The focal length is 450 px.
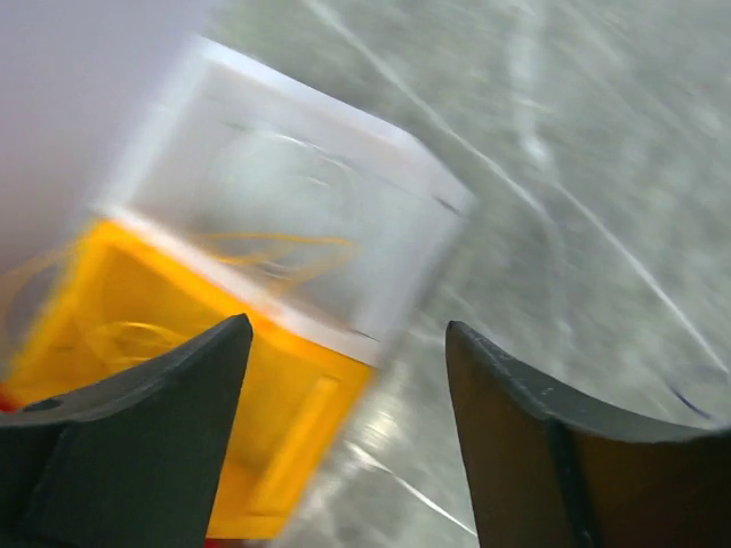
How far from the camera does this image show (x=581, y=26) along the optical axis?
29.8 centimetres

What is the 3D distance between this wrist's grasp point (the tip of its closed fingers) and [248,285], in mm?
107

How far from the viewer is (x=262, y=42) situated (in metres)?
0.342

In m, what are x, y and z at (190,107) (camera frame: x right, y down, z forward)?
(-0.105, -0.102, 0.269)

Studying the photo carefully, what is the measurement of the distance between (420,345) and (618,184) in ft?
0.534

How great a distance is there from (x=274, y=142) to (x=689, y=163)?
0.897 ft

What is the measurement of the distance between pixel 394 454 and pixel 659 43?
1.042 feet

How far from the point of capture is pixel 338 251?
1.009 feet

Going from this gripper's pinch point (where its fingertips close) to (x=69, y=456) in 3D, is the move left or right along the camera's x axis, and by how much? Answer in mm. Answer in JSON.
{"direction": "left", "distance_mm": 35}

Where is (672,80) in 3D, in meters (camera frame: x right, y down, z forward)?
(0.197, -0.126, 0.283)

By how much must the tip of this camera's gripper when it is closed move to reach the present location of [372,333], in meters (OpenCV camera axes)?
(0.011, 0.016, 0.112)

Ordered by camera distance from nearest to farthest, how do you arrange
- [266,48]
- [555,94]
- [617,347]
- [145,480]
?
[145,480]
[617,347]
[555,94]
[266,48]

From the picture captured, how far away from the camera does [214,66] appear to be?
0.268 metres

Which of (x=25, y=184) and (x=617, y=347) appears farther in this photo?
(x=25, y=184)

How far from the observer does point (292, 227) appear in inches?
12.43

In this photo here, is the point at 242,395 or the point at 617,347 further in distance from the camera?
the point at 242,395

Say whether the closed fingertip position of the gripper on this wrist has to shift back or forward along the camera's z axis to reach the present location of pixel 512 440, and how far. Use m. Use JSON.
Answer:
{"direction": "back", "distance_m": 0.064}

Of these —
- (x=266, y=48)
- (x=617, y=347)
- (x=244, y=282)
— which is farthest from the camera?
(x=266, y=48)

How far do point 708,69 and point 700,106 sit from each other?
0.083ft

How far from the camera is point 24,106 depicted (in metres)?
0.282

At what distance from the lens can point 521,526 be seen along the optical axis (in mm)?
81

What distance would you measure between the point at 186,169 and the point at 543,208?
234 millimetres

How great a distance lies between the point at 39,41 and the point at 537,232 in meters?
0.329

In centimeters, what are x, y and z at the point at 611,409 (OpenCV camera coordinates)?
(4.5, 2.4, 8.0)

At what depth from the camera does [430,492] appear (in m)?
0.283

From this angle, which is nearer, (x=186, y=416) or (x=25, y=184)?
(x=186, y=416)

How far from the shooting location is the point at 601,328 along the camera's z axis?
0.275 m
